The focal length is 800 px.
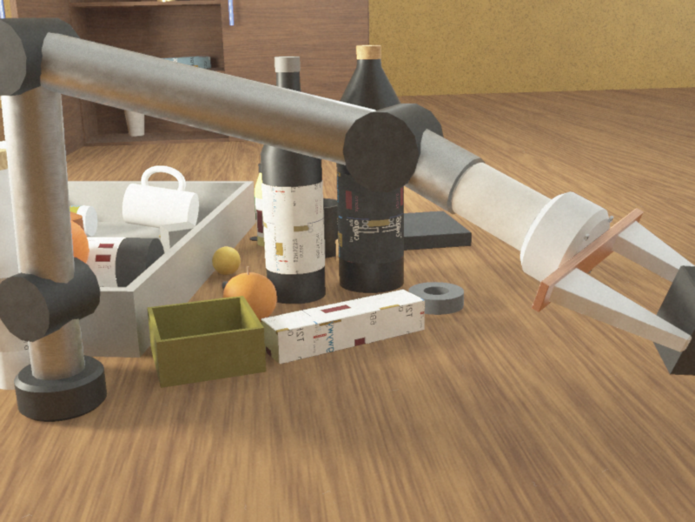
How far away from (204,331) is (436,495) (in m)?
0.382

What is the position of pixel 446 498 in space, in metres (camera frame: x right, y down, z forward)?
(0.074, 0.176, 0.591)

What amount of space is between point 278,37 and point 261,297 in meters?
1.585

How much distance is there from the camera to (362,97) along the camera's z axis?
0.981 meters

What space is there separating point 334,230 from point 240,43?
131.0 cm

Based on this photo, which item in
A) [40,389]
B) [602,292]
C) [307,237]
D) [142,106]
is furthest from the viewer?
[307,237]

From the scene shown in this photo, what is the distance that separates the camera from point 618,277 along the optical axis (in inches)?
42.79

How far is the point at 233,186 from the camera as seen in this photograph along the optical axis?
55.08 inches

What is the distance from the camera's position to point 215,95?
617mm

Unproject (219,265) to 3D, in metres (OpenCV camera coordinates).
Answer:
(-0.178, 0.007, 1.111)

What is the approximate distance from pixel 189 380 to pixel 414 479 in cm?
27.5

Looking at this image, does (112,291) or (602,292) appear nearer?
(602,292)

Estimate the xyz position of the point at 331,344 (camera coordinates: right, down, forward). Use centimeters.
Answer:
(-1.7, 8.9, 85.6)

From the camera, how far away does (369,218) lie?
101.4 cm

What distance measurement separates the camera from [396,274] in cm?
105.0

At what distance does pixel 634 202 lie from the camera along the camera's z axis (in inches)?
59.94

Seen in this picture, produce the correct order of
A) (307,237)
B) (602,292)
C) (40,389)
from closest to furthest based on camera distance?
(602,292)
(40,389)
(307,237)

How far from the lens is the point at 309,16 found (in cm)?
233.1

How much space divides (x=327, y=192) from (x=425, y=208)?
0.820ft

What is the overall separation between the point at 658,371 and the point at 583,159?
1.278 meters

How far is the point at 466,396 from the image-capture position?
2.466ft

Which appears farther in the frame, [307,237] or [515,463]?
[307,237]

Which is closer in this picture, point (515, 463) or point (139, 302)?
point (515, 463)
